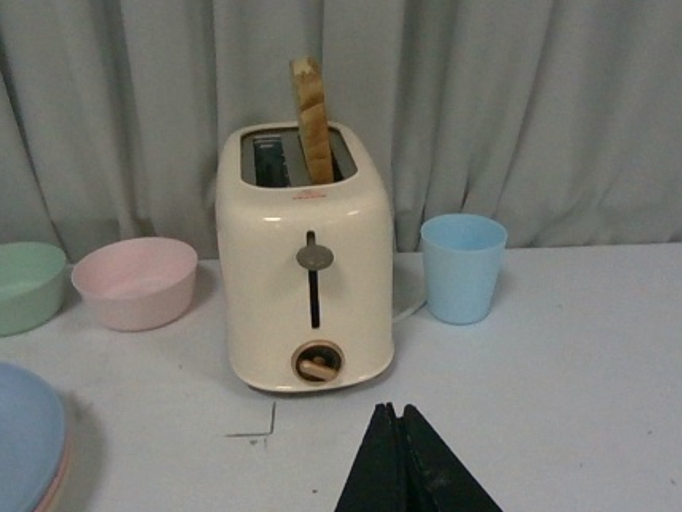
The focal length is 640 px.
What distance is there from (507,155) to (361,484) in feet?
1.901

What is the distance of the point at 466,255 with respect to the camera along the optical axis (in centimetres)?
54.6

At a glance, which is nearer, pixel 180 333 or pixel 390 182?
pixel 180 333

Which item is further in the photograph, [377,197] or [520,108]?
[520,108]

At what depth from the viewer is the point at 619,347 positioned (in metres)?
0.563

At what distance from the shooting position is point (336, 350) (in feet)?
1.532

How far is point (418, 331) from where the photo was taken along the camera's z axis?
1.918 ft

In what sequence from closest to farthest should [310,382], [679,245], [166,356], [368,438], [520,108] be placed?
1. [368,438]
2. [310,382]
3. [166,356]
4. [520,108]
5. [679,245]

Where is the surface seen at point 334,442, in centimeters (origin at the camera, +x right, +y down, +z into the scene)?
(-0.5, 13.5, 45.2)

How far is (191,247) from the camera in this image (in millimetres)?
683

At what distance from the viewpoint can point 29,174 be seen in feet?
2.018

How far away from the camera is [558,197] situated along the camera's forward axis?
2.181 feet

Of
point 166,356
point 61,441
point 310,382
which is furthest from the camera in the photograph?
point 166,356

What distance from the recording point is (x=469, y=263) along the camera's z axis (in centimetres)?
55.1

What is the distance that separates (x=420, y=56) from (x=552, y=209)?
0.222 metres

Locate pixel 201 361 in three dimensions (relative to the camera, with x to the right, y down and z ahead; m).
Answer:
(-0.120, 0.091, 0.538)

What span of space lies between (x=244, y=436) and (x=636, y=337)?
14.26 inches

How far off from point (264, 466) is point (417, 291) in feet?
0.885

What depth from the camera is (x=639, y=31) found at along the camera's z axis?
1.896ft

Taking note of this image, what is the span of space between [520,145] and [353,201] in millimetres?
257

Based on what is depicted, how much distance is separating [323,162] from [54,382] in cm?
28.7

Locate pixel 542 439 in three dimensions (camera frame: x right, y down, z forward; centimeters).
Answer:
(14.7, 13.4, 46.0)

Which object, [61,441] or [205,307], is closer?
[61,441]
